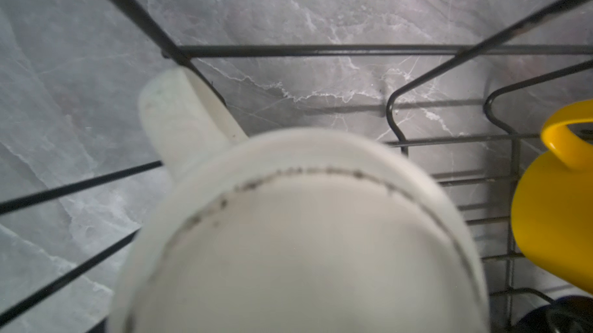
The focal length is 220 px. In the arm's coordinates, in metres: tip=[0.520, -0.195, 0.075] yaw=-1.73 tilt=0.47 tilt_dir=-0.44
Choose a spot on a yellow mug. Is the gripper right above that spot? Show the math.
Yellow mug: at (547, 199)
Going straight down, the gripper lands at: (286, 218)
Gap right in the image ≈ 0.147 m
Gap up in the image ≈ 0.019 m
Image right, in the arm's axes = (cos(yaw), sin(yaw)) = (cos(-1.73), sin(-1.73)) = (-0.159, -0.987)
Image up, in the arm's axes = (-sin(yaw), cos(yaw)) = (0.987, -0.159)
Move = gap right × image right + gap up × image up = 0.147 × (-0.159, -0.987) + 0.019 × (0.987, -0.159) = (-0.005, -0.148) m
New position = tip + move = (0.520, -0.195) + (-0.005, -0.148) = (0.515, -0.343) m
Distance to move = √((-0.005)² + (-0.148)²) = 0.148 m
Lined up (within 0.02 m)? 0.148 ≥ 0.02, so no
